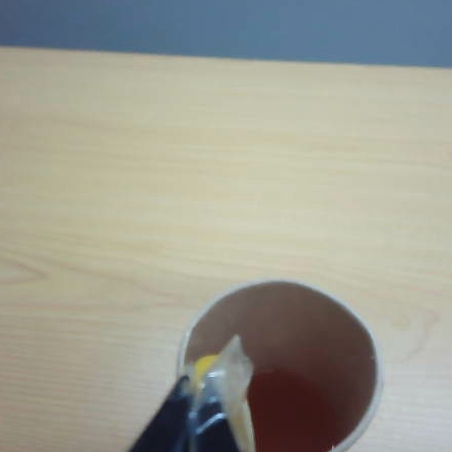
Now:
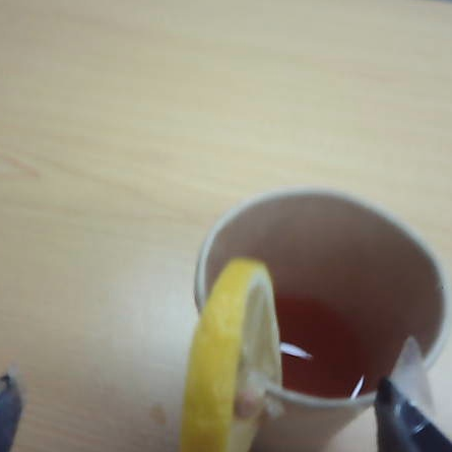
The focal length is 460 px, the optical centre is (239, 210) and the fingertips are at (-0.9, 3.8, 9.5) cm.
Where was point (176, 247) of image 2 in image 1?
[170, 330]
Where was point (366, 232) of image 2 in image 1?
[318, 313]
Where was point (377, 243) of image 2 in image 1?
[328, 322]
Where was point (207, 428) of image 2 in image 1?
out of view
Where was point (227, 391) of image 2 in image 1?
out of view
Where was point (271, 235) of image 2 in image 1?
[242, 320]
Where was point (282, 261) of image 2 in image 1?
[255, 341]
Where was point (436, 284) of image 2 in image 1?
[372, 355]
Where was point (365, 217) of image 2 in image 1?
[316, 301]
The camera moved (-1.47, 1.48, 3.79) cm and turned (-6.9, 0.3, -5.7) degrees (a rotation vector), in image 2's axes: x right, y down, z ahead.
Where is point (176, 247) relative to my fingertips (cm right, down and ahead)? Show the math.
Same point in image 1: (170, 330)
Lens distortion: small
With the camera's turn undone = (170, 330) rotated by (6.9, -0.3, 5.7) degrees = (161, 265)
Parallax in y = 265 - 247 = 18 px
Pixels from centre = 265 - 210 = 55 px
Depth = (focal length · move down - pixels from centre · move ahead) / parallax = (460 · 1.48 - 55 · 3.79) / 18 = (680.8 - 208.45) / 18 = 472.35 / 18 = 26.2 cm
Right of the camera = (x - centre x) · depth / focal length = (176 - 239) · 26.2 / 460 = -3.6 cm
Down from the camera = (y - centre y) · depth / focal length = (247 - 210) · 26.2 / 460 = 2.1 cm
From the fingertips = (right, down, depth) - fingertips = (-3.6, 2.1, 26.2) - (-0.9, 3.8, 9.5) = (-2.7, -1.7, 16.7) cm
Is that point where the fingertips would close? no
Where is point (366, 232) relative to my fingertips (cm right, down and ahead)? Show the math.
Same point in image 1: (318, 313)
Lens distortion: small
With the camera's turn undone = (318, 313) rotated by (6.9, -0.3, 5.7) degrees = (306, 263)
Parallax in x = 306 - 366 = -60 px
Pixels from centre = 306 - 239 = 67 px
Depth = (focal length · move right - pixels from centre · move ahead) / parallax = (460 · (-1.47) - 67 · 3.79) / (-60) = (-676.2 - 253.93) / (-60) = -930.13 / (-60) = 15.5 cm
Right of the camera = (x - centre x) · depth / focal length = (366 - 239) · 15.5 / 460 = 4.3 cm
Down from the camera = (y - centre y) · depth / focal length = (232 - 210) · 15.5 / 460 = 0.7 cm
From the fingertips = (right, down, depth) - fingertips = (4.3, 0.7, 15.5) - (-0.9, 3.8, 9.5) = (5.2, -3.1, 6.0) cm
Is that point where the fingertips would close? no
